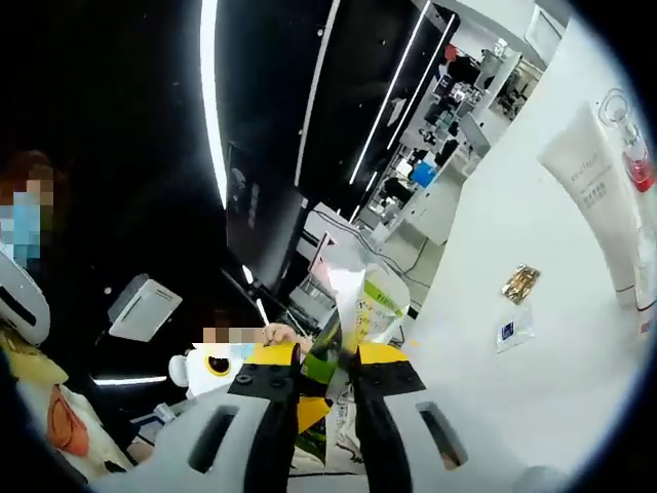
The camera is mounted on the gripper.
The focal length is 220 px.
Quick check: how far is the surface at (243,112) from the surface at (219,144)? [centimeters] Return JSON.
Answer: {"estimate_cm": 69.9}
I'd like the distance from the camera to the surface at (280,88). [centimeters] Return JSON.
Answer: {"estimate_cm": 213.6}
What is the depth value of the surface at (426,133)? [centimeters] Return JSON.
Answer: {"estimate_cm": 459.2}
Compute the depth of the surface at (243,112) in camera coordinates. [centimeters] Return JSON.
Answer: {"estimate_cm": 203.5}
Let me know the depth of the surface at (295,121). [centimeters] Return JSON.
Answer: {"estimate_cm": 275.6}
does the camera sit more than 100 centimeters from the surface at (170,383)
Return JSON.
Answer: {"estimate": true}
